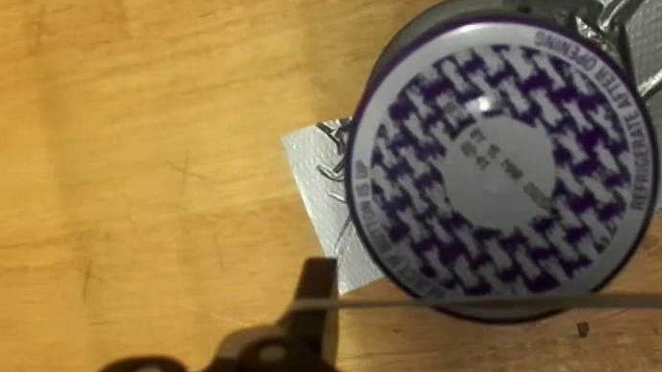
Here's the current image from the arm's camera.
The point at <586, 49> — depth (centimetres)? 13.4 centimetres
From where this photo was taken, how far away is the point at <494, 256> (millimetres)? 145 millimetres
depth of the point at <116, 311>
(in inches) 12.7 inches
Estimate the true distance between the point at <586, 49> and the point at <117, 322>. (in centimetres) 25.5 centimetres
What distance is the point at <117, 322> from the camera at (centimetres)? 32.4 centimetres
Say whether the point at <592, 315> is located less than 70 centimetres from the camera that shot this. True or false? True
